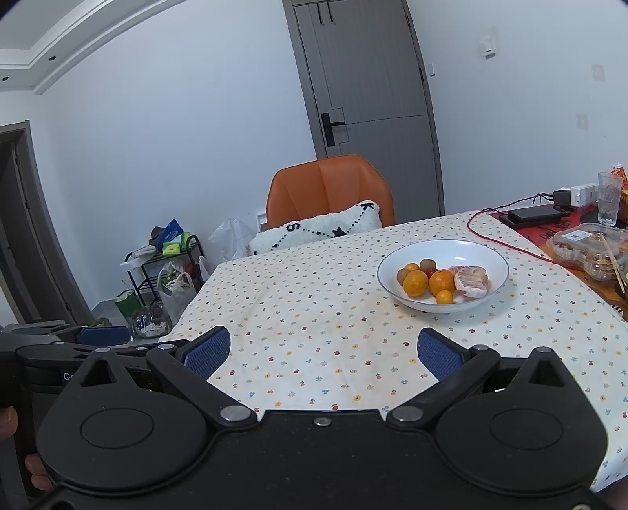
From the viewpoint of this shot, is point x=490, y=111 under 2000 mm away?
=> Yep.
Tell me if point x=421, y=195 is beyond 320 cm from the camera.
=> Nope.
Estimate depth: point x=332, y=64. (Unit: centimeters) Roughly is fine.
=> 170
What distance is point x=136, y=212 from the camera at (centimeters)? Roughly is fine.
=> 202
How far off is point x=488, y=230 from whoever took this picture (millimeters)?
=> 595
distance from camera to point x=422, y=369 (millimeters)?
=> 304
